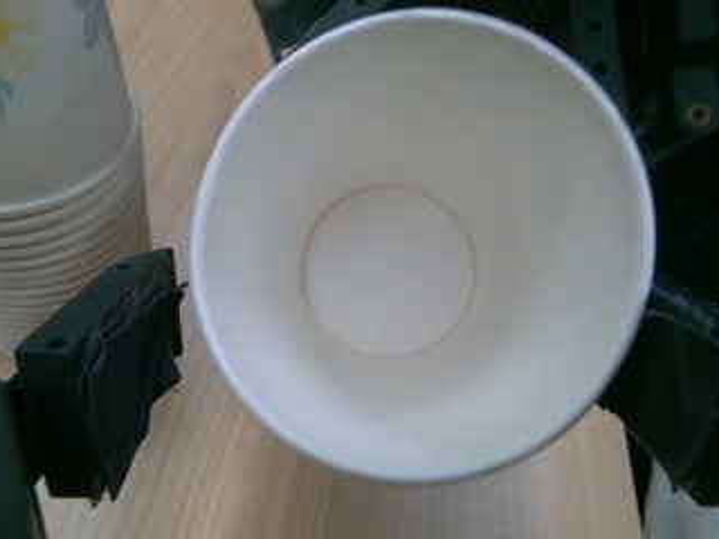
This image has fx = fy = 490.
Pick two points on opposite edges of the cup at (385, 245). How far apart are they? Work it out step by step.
True size ≈ 7.2 cm
Edges: (192, 245), (652, 245)
Size in the image = 652 − 192 = 460 px
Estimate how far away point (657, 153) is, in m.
0.12
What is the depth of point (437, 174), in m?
0.10
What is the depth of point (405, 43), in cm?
8.1
